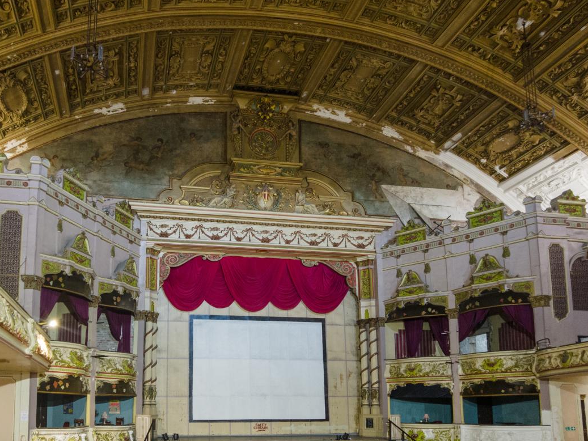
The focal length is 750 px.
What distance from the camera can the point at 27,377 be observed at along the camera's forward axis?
17705 mm

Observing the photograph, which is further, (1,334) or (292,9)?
(292,9)

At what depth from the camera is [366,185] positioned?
27407mm

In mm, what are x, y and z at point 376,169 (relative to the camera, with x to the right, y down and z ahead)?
(3077, -1886, 27760)

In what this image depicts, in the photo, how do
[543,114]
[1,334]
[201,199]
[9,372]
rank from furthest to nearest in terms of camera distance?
[201,199] → [543,114] → [9,372] → [1,334]

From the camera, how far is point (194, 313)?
2552 centimetres

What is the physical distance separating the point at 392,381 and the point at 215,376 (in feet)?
19.6

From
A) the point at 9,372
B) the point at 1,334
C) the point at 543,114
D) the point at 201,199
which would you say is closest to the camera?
the point at 1,334

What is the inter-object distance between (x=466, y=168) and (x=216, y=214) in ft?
32.3

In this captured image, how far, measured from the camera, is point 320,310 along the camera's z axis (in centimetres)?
2661

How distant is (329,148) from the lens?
2750 centimetres

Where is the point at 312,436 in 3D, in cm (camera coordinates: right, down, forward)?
(61, 721, 2486)

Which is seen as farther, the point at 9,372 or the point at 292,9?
the point at 292,9

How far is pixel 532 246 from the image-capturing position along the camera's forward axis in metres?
22.3

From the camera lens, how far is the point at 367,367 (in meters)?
25.9

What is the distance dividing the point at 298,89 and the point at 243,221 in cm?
522

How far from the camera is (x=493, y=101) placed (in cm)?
2548

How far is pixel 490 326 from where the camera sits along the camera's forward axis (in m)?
24.2

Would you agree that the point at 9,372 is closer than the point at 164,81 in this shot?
Yes

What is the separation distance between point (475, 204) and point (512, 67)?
5.82 metres

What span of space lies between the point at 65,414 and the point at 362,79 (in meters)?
14.5

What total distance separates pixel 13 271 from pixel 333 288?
12.1 m

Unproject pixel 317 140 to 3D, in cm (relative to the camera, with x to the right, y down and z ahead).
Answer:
(86, -293, 2748)
